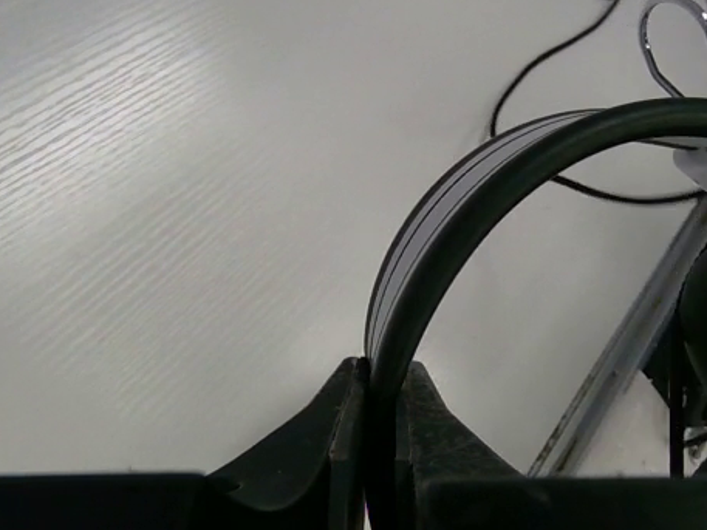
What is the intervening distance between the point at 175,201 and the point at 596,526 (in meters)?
0.307

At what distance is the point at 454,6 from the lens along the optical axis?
433 millimetres

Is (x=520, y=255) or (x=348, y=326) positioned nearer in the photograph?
(x=348, y=326)

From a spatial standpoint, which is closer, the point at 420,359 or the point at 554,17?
the point at 420,359

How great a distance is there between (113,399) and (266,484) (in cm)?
23.8

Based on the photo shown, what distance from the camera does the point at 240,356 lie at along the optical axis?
318mm

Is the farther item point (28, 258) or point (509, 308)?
point (509, 308)

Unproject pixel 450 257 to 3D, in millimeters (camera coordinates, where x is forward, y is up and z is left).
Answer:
(116, 1, -19)

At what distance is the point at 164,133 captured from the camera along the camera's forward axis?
0.320 meters

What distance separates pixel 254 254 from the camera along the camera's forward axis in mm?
331

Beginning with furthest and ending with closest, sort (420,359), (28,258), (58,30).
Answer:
(420,359)
(58,30)
(28,258)

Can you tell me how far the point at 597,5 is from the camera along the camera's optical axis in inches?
20.32

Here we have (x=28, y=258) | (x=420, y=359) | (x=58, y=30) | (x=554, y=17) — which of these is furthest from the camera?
(x=554, y=17)

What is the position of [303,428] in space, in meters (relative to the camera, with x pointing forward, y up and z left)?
(0.098, -0.027, 0.008)

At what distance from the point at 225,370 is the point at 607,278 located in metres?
0.310

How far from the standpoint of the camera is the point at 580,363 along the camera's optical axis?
0.436 meters

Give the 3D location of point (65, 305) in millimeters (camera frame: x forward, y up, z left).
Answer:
(284, -19, 130)

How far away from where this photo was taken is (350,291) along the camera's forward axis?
0.355m

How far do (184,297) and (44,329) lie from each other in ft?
0.207

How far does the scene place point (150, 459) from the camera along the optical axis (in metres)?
0.289

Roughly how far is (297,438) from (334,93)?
12.13 inches

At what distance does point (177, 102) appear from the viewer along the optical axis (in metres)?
0.326

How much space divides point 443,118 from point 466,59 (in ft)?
0.175
